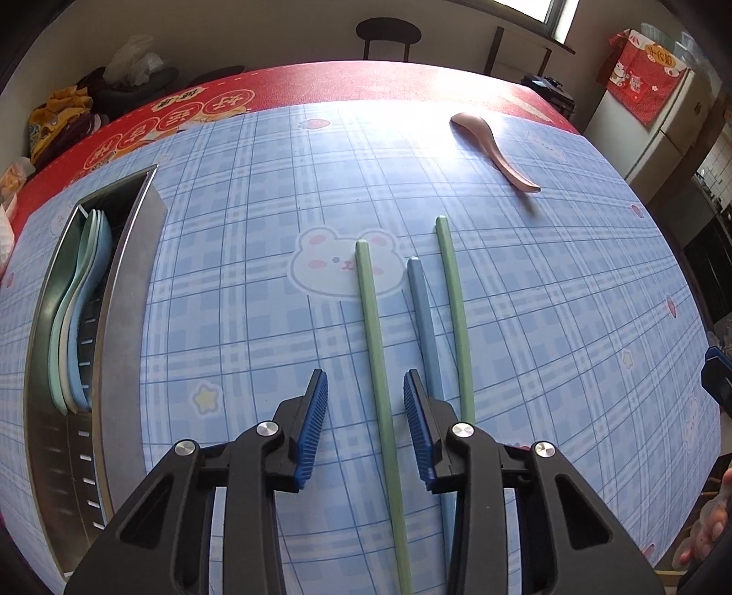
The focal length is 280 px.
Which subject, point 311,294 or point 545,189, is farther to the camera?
point 545,189

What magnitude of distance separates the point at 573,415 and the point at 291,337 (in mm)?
170

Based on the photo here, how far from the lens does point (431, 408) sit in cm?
9.0

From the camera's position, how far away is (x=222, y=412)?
0.384ft

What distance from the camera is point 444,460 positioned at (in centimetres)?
6.7

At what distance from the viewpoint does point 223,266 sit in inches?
6.00

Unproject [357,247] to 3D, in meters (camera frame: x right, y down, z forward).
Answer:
(-0.004, -0.033, 0.162)

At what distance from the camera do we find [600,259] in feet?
0.603

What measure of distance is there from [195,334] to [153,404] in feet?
0.155

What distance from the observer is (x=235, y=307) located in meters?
0.142

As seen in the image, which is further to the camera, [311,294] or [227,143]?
[227,143]

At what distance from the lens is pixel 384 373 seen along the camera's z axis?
0.427 feet

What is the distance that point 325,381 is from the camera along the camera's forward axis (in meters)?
0.122

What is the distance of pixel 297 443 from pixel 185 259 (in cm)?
14.4

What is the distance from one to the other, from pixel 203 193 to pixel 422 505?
24.5cm

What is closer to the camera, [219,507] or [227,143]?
[219,507]

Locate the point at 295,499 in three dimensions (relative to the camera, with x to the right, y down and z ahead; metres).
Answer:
(-0.031, 0.088, 0.102)

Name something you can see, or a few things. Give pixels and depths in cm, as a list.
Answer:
- blue plaid table (562,292): 16.3 cm
- metal utensil holder (133,284): 12.1 cm
- pink spoon (488,143): 22.4 cm
